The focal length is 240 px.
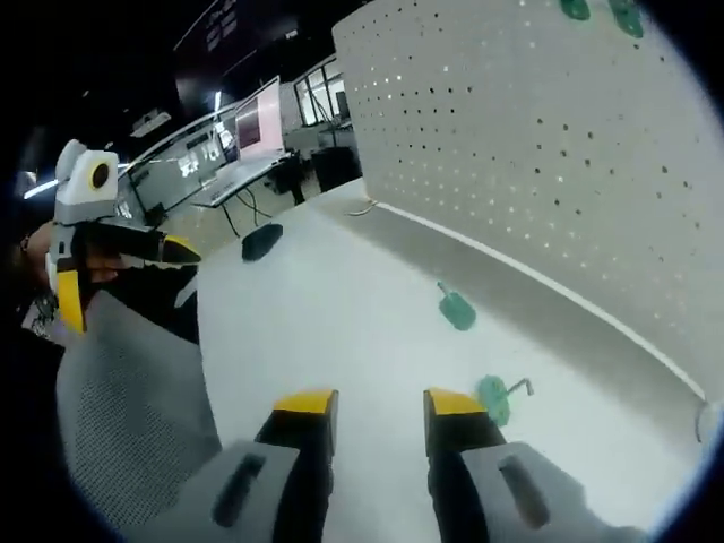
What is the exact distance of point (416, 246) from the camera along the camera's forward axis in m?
0.328

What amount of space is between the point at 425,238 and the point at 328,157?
2.435 meters

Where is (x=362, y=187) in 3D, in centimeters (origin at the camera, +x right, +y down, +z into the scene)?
(-3.3, -21.8, 54.5)

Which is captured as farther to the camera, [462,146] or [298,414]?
[462,146]

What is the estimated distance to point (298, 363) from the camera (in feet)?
0.715

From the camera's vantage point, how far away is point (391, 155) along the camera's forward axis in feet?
1.104

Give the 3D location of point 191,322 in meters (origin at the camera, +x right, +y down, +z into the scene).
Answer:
(-0.296, 0.072, 0.295)

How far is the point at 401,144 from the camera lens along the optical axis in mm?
306

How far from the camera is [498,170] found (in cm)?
21.4

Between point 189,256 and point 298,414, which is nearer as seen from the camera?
point 298,414

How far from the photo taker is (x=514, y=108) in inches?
6.09

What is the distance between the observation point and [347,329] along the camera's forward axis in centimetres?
24.2

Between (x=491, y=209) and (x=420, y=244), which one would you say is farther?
(x=420, y=244)

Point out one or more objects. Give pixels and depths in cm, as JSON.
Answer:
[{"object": "white desk", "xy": [341, 328], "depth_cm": 24.4}, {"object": "pegboard", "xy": [543, 147], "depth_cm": 15.7}]

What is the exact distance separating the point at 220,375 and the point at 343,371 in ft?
0.495

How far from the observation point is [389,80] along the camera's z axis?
243mm

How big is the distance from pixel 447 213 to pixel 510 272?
0.119 m

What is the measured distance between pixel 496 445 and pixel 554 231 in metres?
0.222
